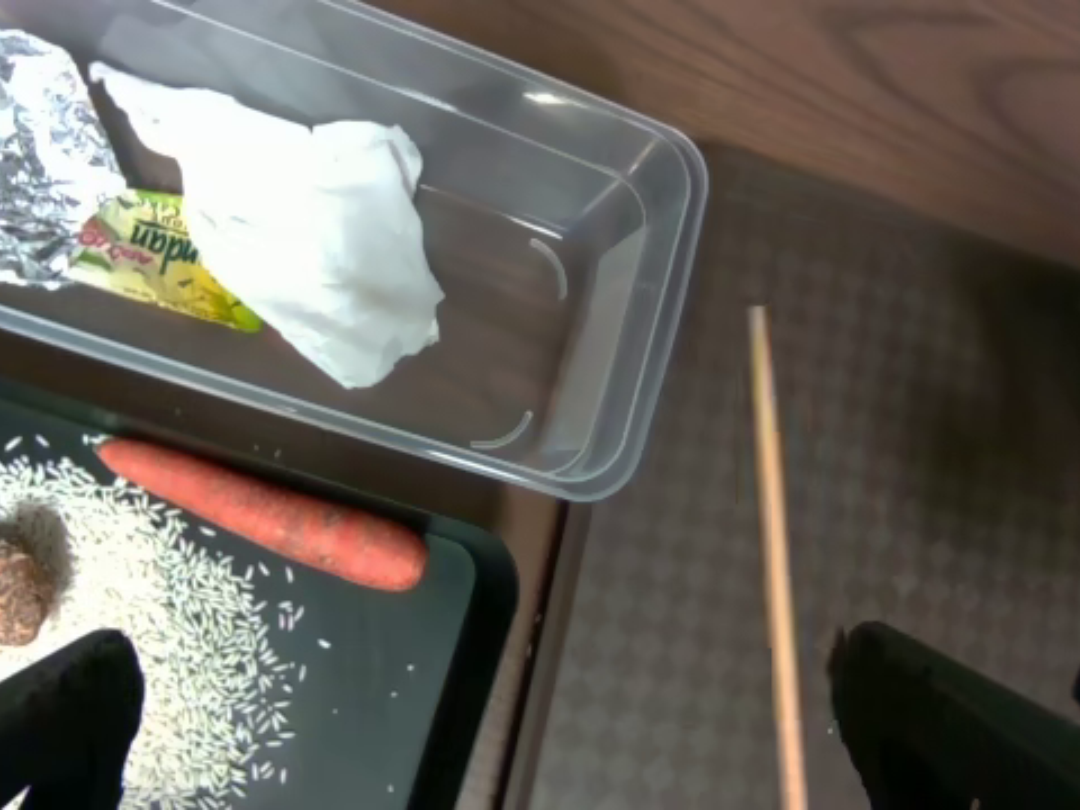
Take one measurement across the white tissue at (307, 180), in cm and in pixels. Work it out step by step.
True span: about 9.4 cm
Edges: (197, 247), (398, 127)
Span in pixels = sqrt((398 - 197)^2 + (247 - 127)^2) = 234 px
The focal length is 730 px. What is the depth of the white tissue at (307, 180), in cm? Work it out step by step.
Distance from the camera = focal length * true span / span in pixels = 730 * 9.4 / 234 = 29.3 cm
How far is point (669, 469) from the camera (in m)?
0.337
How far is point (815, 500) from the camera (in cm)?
34.8
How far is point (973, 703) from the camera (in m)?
0.071
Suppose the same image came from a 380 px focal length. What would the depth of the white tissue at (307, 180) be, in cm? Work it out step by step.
Distance from the camera = focal length * true span / span in pixels = 380 * 9.4 / 234 = 15.3 cm
